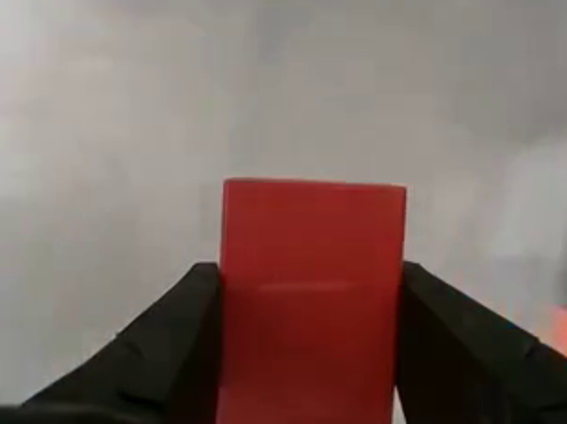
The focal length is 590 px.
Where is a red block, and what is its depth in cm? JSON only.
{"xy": [311, 234], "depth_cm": 9.3}
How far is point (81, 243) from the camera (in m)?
0.208
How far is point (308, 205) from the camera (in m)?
0.093
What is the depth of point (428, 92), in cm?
26.3
